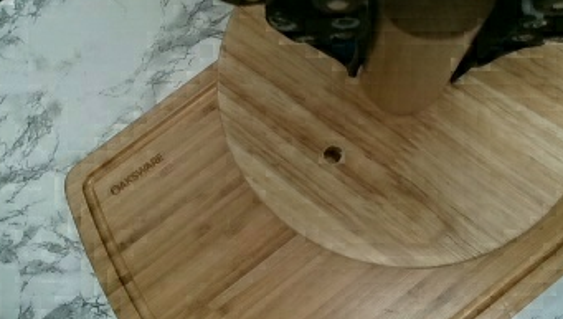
1. Camera-to-cutting board at 197,270 range? [cm] Round it.
39cm.
2. Camera-to-surface at 220,32 range? [cm] Round it.
45cm.
3. Camera-to-surface at 83,149 range? [cm] Round it.
44cm.
4. Camera-to-surface at 284,288 range? [cm] Round it.
37cm.
5. Camera-to-surface at 542,271 range? [cm] Round it.
35cm.
6. Camera-to-surface at 134,205 range? [cm] Round it.
41cm.
